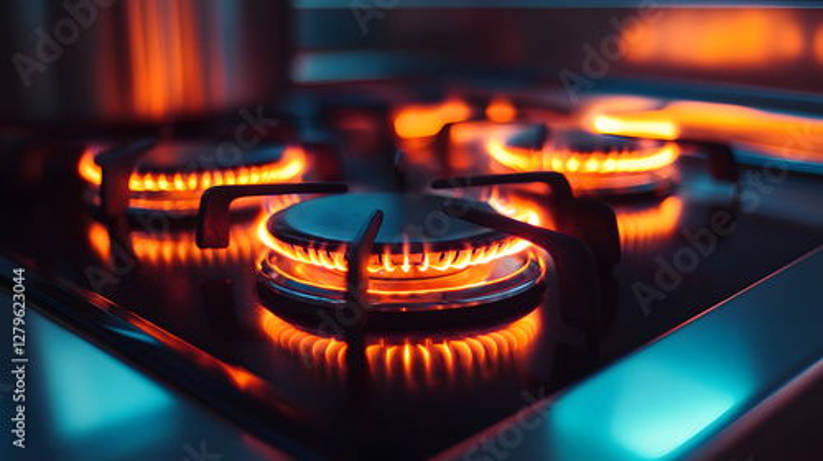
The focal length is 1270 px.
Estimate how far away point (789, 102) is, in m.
0.655
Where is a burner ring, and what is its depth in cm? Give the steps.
Location: (402, 305)
Opposite edges: (260, 298), (544, 295)
Size in pixels = sqrt((544 - 260)**2 + (298 - 295)**2) = 284 px
Physical size ~ 9.6 cm
Depth = focal length * physical size / size in pixels = 1270 * 9.6 / 284 = 42.9 cm
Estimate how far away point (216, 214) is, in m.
0.484
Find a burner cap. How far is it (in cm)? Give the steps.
Location: (394, 231)
Opposite edges: (269, 219), (506, 236)
Size in pixels = sqrt((506 - 269)**2 + (236 - 219)**2) = 238 px
Physical size ~ 8.4 cm
Depth = focal length * physical size / size in pixels = 1270 * 8.4 / 238 = 44.8 cm
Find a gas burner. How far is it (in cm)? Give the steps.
Location: (397, 262)
Opposite edges: (269, 252), (542, 279)
Size in pixels = sqrt((542 - 269)**2 + (279 - 252)**2) = 274 px
Physical size ~ 9.5 cm
Depth = focal length * physical size / size in pixels = 1270 * 9.5 / 274 = 44.0 cm
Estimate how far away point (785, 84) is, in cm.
65.4
